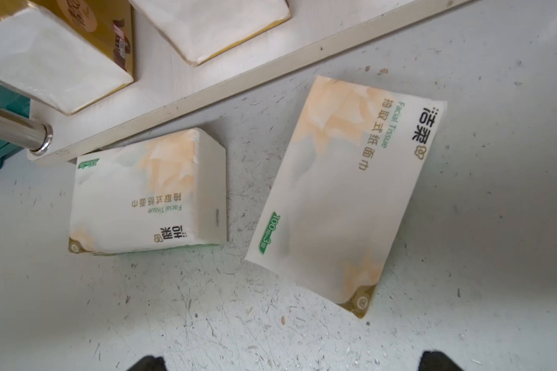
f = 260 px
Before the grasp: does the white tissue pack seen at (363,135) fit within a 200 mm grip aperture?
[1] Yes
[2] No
1
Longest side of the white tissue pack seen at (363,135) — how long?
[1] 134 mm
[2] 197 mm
1
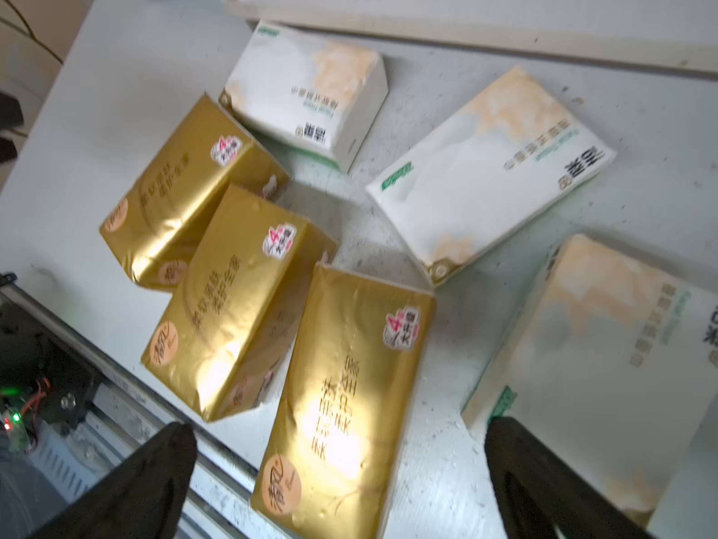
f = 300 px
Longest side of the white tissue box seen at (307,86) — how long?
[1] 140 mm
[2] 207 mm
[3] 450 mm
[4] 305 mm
1
